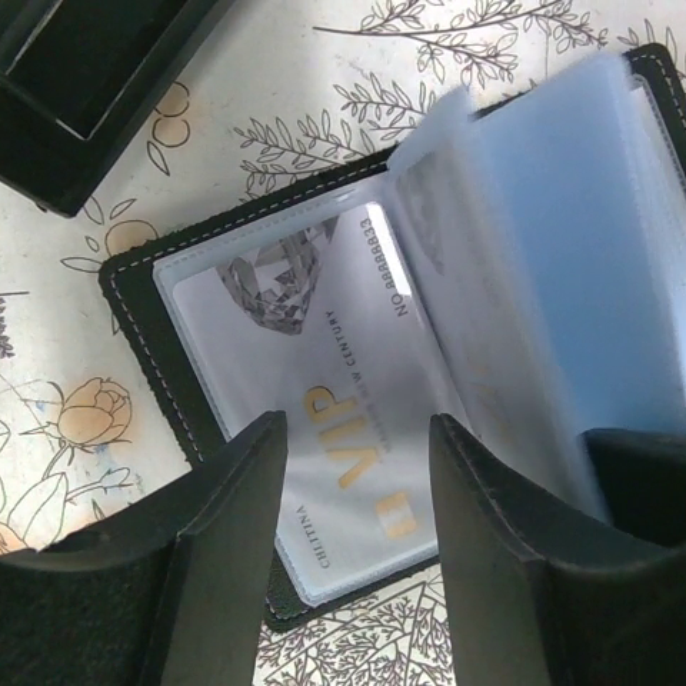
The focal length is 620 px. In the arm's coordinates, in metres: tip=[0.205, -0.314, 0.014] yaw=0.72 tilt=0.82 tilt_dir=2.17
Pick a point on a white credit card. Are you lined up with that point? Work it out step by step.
White credit card: pixel (303, 322)
Spot straight below the gripper: (357, 424)
Offset right in the picture ≈ -0.014 m
Offset up in the picture ≈ 0.025 m
Picture right, in the arm's axes = (cos(yaw), sin(yaw)) = (cos(0.72), sin(0.72)) = (0.752, 0.659)
Picture up, in the arm's axes = (-sin(yaw), cos(yaw)) = (-0.659, 0.752)
Move = offset right · picture right + offset up · picture up = -0.014 · (0.752, 0.659) + 0.025 · (-0.659, 0.752) = (-0.027, 0.010) m
Goal = tip + move = (0.205, -0.314) + (-0.027, 0.010) = (0.178, -0.304) m
Length of the move = √((-0.027)² + 0.010²) = 0.029 m
Lined up (within 0.02 m)? 0.029 ≥ 0.02, so no
